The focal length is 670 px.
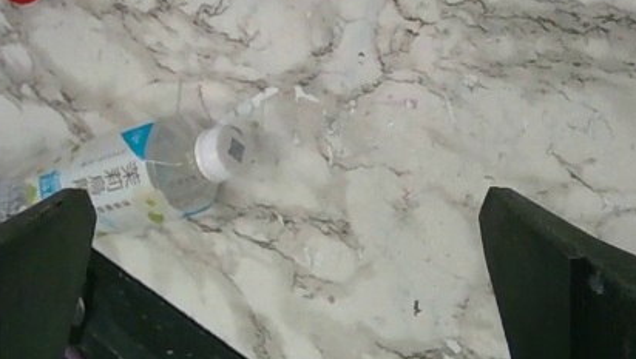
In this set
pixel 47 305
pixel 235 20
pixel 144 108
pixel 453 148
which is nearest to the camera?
pixel 47 305

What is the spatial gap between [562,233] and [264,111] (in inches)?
11.51

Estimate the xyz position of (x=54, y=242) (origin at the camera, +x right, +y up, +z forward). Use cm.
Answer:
(-5.0, -1.2, 12.7)

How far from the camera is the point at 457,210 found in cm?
33.4

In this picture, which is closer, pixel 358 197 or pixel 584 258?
pixel 584 258

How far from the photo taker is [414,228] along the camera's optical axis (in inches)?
13.76

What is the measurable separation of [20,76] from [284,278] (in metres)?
0.286

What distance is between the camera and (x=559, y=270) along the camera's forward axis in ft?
0.347

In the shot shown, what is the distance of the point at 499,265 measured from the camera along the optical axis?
0.141 metres

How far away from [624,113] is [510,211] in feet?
0.593

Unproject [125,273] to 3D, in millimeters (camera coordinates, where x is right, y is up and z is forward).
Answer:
(-140, -68, 494)

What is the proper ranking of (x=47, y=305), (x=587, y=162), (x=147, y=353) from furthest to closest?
(x=147, y=353) → (x=587, y=162) → (x=47, y=305)

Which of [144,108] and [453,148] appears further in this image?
[144,108]

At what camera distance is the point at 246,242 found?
419 millimetres

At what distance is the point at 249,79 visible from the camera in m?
0.395

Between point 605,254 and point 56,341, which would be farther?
point 56,341

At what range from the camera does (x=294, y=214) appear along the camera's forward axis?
394 mm

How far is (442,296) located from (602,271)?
10.17 inches

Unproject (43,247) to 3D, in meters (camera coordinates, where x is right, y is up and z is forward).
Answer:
(-0.050, -0.012, 0.123)

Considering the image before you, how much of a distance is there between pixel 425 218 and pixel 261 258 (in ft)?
0.379

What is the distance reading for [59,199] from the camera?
134 mm

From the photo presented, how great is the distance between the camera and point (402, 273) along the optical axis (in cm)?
35.9

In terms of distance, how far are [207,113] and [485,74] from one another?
0.182m
